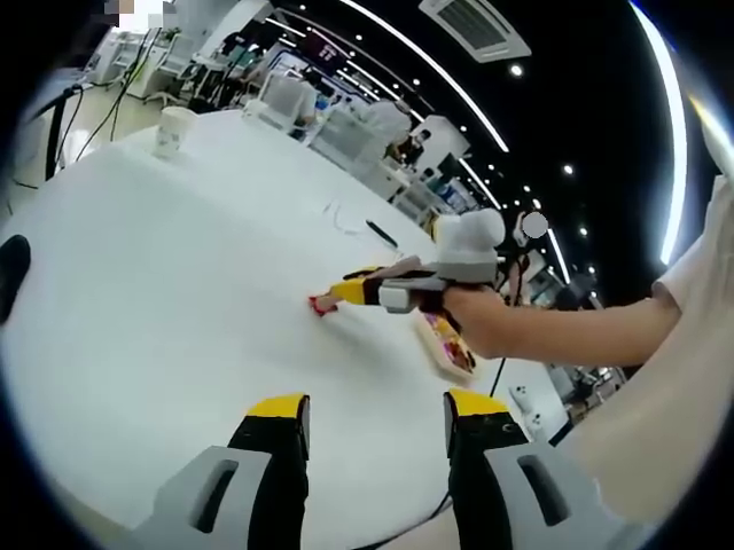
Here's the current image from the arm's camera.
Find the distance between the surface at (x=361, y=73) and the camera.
roughly 447.4 cm
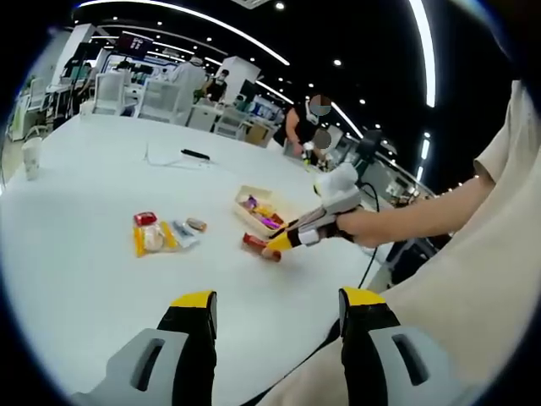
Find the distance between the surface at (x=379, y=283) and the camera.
roughly 204.3 cm
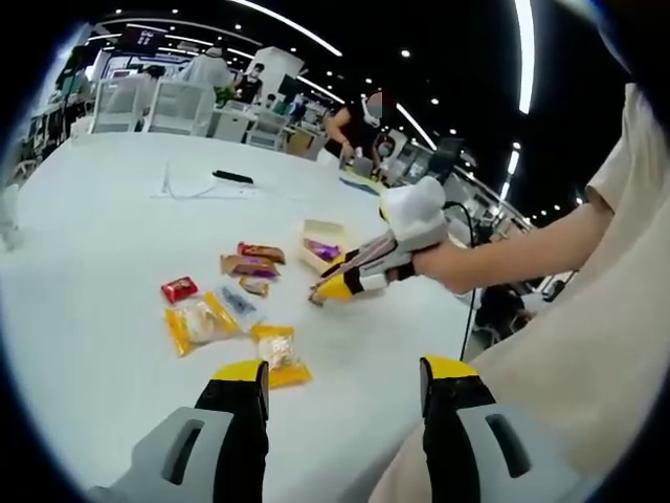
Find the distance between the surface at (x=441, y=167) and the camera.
roughly 186.8 cm
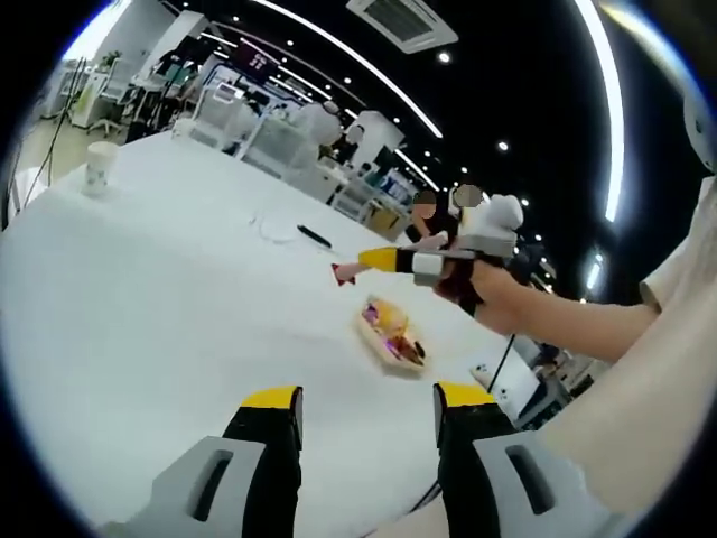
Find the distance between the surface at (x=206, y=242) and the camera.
roughly 35.2 cm
